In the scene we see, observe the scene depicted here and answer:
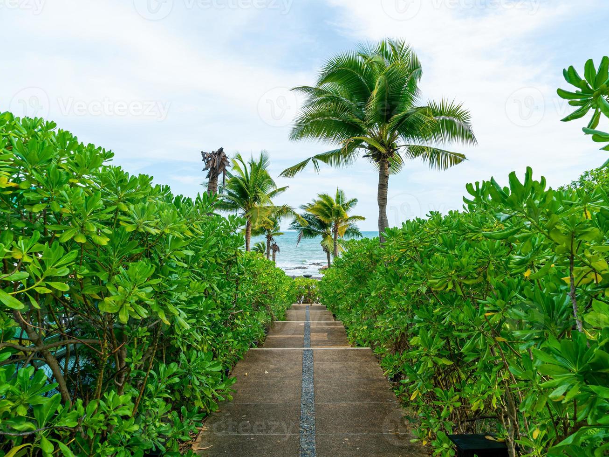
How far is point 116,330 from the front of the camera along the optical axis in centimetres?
222

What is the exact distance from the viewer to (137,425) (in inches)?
75.4

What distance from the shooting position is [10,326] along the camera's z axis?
1565mm

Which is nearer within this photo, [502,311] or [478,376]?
[502,311]

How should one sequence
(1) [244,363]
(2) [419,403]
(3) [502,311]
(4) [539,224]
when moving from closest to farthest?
(4) [539,224], (3) [502,311], (2) [419,403], (1) [244,363]

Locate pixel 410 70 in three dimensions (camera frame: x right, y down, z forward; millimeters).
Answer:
(3506, -5193, 10671)

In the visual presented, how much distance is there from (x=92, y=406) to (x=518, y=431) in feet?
8.30

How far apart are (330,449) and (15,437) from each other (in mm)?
2418

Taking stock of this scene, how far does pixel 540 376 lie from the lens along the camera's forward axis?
4.68ft

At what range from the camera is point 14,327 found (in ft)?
5.25

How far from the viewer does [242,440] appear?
3.16 metres

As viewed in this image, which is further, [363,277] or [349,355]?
[363,277]

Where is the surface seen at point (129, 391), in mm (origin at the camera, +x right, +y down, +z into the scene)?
(-1095, 1022, 2059)

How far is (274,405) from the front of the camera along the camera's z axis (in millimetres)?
3838

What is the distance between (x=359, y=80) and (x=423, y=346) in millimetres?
10537

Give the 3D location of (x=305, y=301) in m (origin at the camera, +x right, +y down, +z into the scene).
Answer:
(0.11, 4.76, 21.28)

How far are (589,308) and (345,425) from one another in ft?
9.21

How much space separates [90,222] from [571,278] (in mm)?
1981

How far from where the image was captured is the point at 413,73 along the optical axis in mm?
10903

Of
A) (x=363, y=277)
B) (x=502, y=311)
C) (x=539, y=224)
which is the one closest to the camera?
(x=539, y=224)

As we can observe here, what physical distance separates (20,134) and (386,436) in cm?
372

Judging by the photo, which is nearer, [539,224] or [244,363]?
[539,224]

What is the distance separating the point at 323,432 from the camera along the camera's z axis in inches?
129
